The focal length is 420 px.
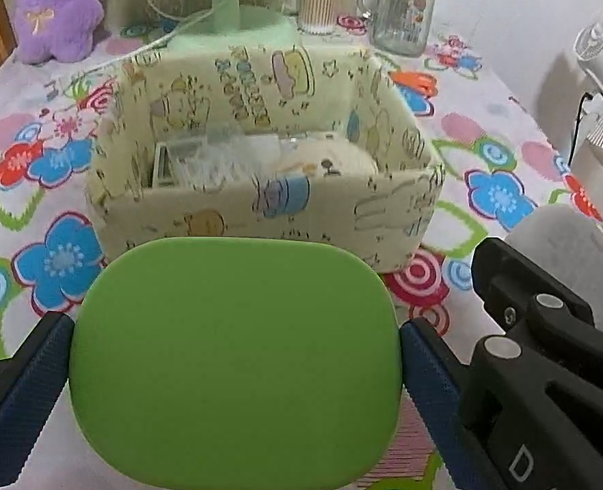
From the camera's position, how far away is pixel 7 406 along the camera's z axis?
0.065m

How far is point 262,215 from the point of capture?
0.213 metres

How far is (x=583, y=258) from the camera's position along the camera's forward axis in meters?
0.112

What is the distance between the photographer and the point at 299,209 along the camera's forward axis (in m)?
0.215

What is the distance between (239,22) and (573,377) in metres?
0.547

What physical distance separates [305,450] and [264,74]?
0.281 metres

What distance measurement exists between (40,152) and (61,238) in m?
0.124

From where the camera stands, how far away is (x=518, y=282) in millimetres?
106

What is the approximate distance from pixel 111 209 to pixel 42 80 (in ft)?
1.271

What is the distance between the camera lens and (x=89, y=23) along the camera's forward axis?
0.440 meters

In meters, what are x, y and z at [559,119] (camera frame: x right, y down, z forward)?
(0.622, -0.269, 0.826)

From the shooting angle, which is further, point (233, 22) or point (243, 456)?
point (233, 22)

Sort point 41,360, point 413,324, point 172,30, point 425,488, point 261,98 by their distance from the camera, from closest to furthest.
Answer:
point 41,360 < point 413,324 < point 425,488 < point 261,98 < point 172,30

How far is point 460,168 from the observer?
14.69 inches

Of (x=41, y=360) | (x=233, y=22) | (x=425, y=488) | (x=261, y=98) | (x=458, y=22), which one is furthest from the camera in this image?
(x=458, y=22)

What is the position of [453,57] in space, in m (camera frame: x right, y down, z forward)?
(0.223, -0.254, 0.523)

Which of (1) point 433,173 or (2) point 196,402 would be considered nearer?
(2) point 196,402

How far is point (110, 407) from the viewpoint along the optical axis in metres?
0.094

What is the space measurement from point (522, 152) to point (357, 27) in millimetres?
312

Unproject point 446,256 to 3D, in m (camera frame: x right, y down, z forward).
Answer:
(0.111, 0.011, 0.308)

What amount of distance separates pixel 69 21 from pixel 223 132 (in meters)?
0.310

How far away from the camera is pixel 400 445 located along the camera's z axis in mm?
224

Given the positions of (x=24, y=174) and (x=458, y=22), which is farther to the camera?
(x=458, y=22)
